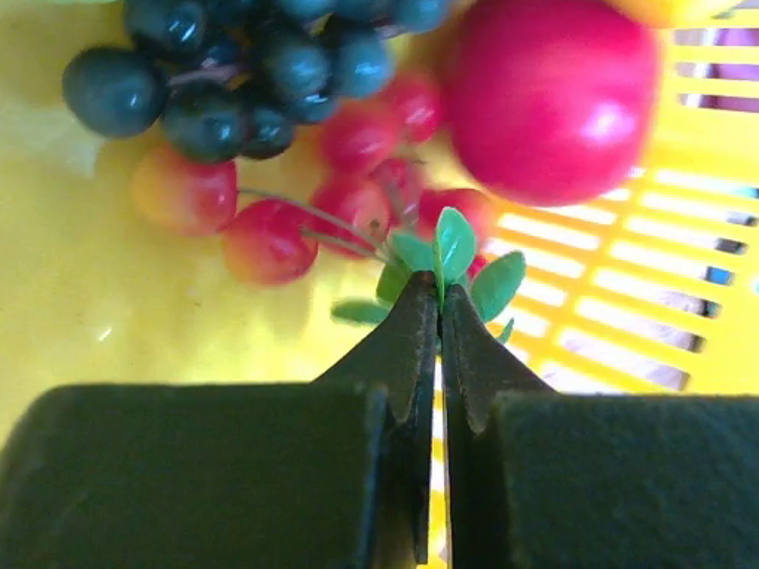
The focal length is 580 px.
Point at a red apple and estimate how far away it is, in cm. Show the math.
Position in the image: (551, 94)
Endpoints: (442, 68), (651, 117)
Apparent size = sqrt((651 - 442)^2 + (117 - 68)^2) = 215 px
Actual size ≈ 7.1 cm
Depth = focal length * actual size / apparent size = 580 * 7.1 / 215 = 19.2 cm
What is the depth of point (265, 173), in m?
0.166
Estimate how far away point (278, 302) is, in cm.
18.5
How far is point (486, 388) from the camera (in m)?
0.080
